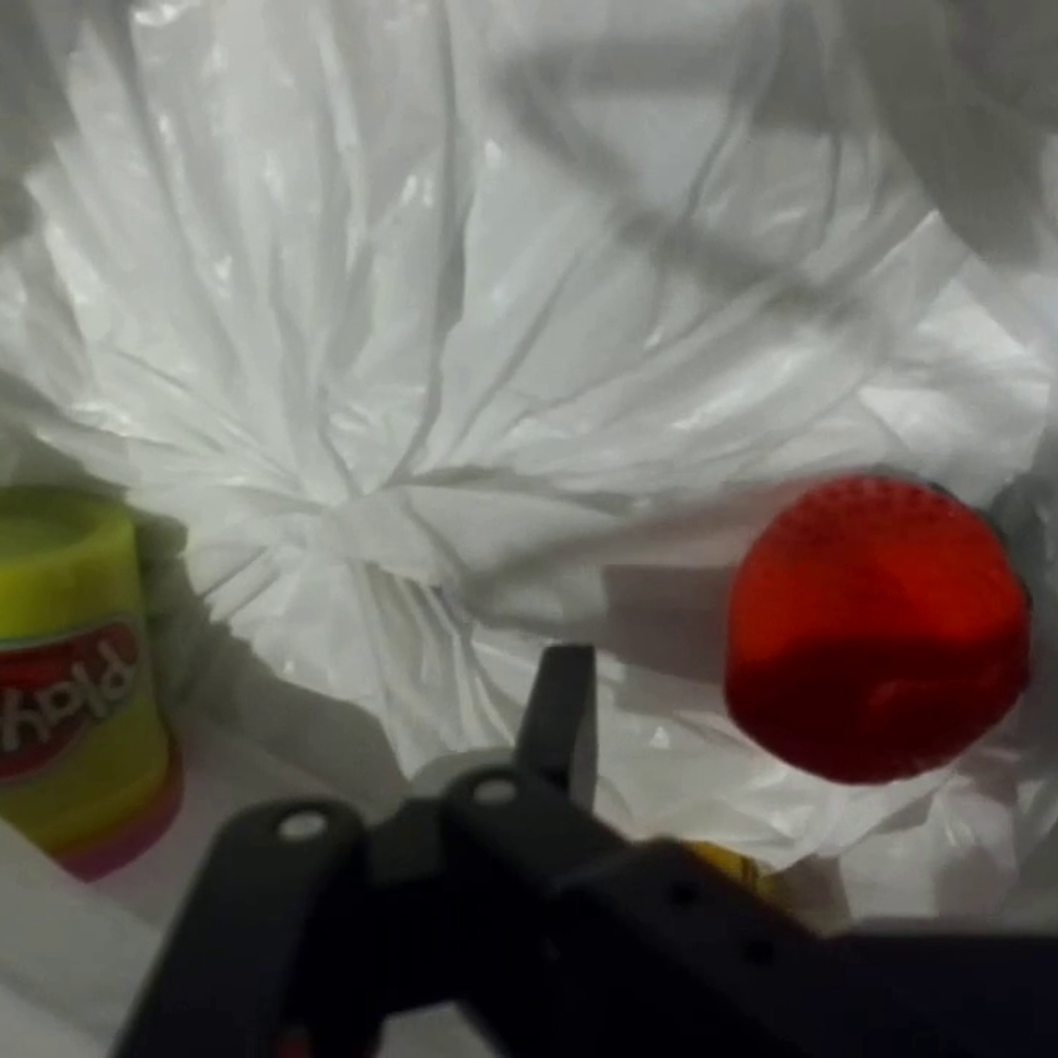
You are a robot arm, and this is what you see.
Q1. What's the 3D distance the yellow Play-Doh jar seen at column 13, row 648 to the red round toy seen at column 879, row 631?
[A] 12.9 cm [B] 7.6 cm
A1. A

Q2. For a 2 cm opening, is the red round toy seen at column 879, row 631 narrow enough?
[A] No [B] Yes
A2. A

